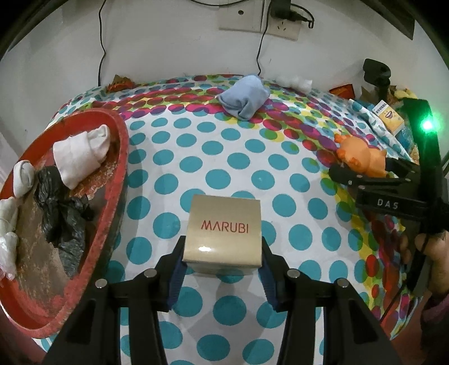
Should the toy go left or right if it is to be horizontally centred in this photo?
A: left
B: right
A: left
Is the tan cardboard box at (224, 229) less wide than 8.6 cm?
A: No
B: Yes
B: Yes
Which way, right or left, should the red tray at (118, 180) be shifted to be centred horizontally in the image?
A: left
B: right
B: right
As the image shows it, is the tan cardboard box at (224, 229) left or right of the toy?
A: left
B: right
A: left
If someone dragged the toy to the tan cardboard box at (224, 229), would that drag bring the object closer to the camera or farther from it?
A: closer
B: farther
A: closer
